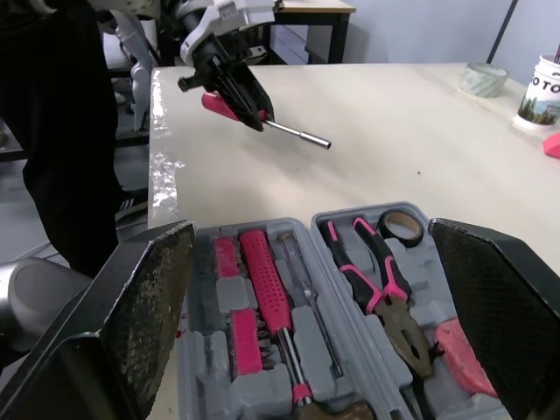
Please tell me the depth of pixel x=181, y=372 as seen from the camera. 21.4 centimeters.
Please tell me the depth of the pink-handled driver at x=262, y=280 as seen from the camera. 27.1 centimeters.
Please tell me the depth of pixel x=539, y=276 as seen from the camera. 6.3 centimeters.
